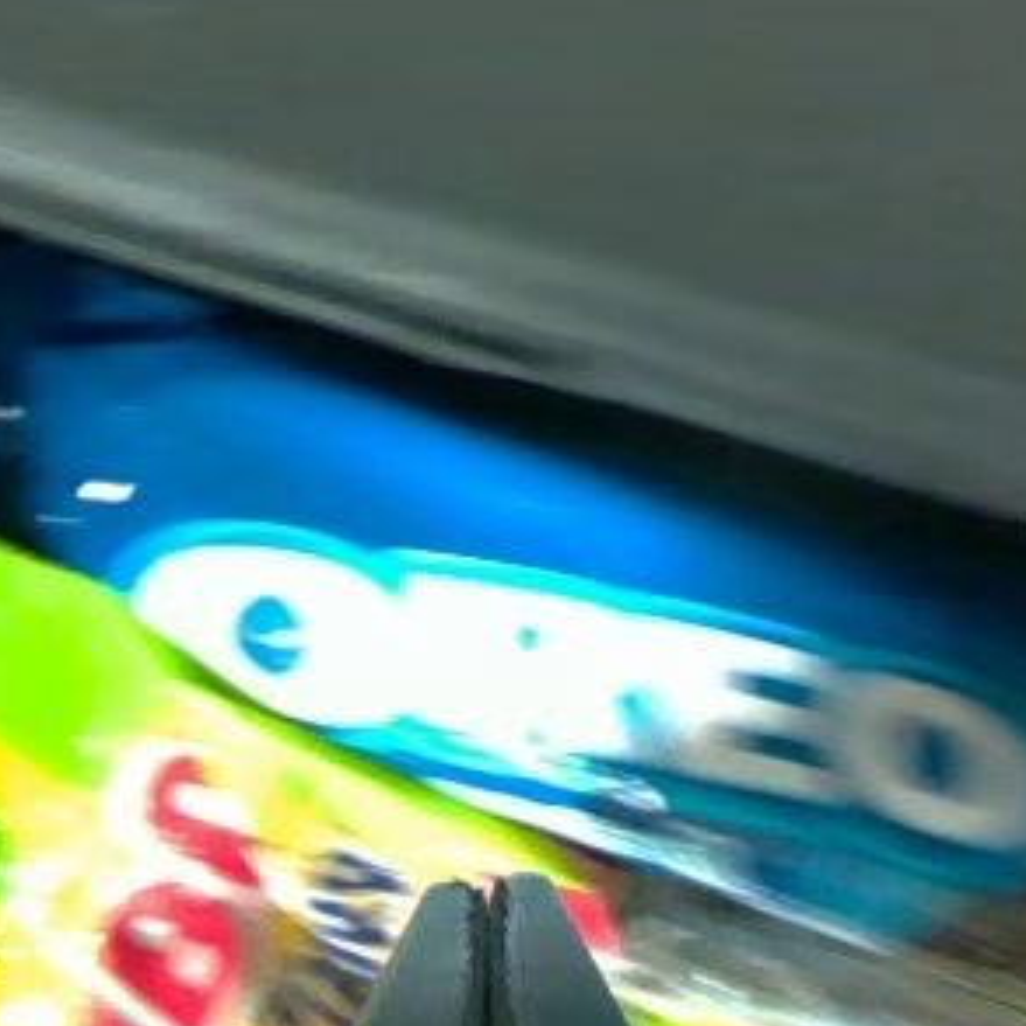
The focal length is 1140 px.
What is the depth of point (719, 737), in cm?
10.4
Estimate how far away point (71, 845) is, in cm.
13.0
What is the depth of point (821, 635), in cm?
10.2
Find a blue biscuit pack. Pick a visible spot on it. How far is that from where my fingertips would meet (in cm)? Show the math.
Where the fingertips would meet: pixel (470, 965), depth ~ 9.5 cm
Blue biscuit pack: pixel (828, 705), depth ~ 10.2 cm
Forward = object depth - fingertip depth = 10.2 - 9.5 = 0.7 cm
Right of the fingertips ~ 3.2 cm
Down from the fingertips ~ -2.1 cm
Distance = sqrt(forward**2 + right**2 + down**2) = sqrt(0.7**2 + 3.2**2 + (-2.1)**2) = 3.9 cm
